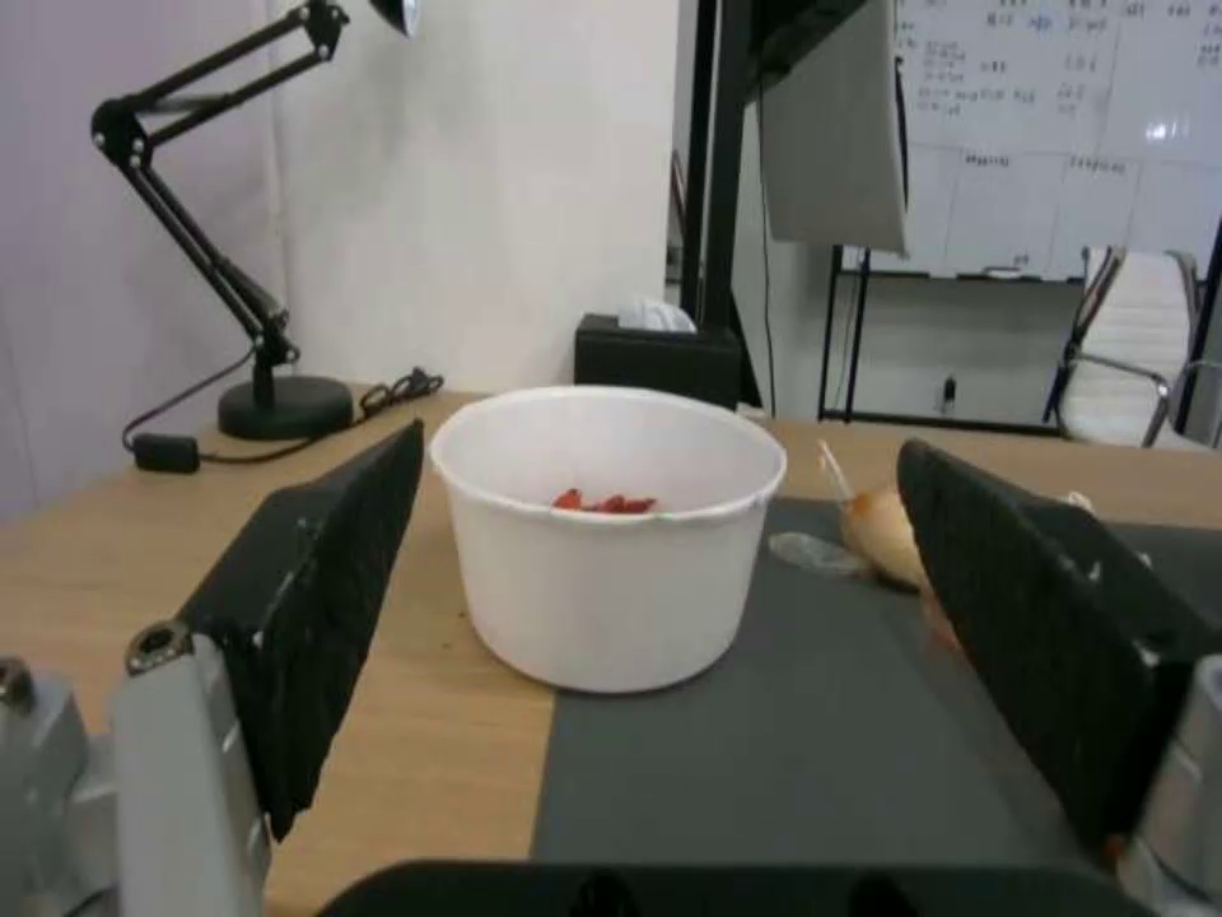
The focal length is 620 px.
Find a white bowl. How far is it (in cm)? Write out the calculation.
Position in the image: (587, 600)
Edges: (451, 507), (751, 567)
Apparent size = √((751 − 451)² + (567 − 507)²) = 306 px
Real size ≈ 17.6 cm
Distance from the camera = focal length × real size / apparent size = 620 × 17.6 / 306 = 35.7 cm
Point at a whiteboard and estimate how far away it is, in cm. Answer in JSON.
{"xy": [1067, 116], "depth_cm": 254.6}
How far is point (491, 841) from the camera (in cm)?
28.1
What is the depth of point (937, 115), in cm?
256.3
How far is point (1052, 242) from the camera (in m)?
2.659
